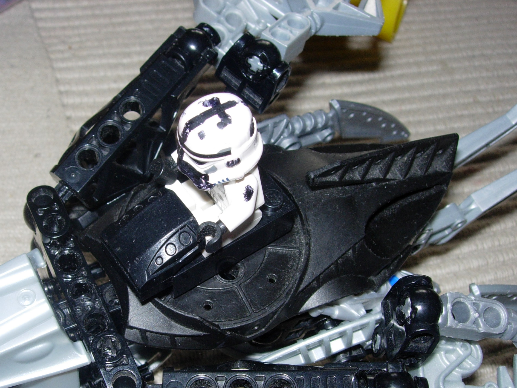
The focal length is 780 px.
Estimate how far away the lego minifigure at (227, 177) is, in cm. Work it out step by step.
Edge pixels: (208, 94), (208, 256)
Actual size ≈ 3.2 cm
Size in the image = 256 - 94 = 162 px
Depth = focal length * actual size / size in the image = 780 * 3.2 / 162 = 15.4 cm
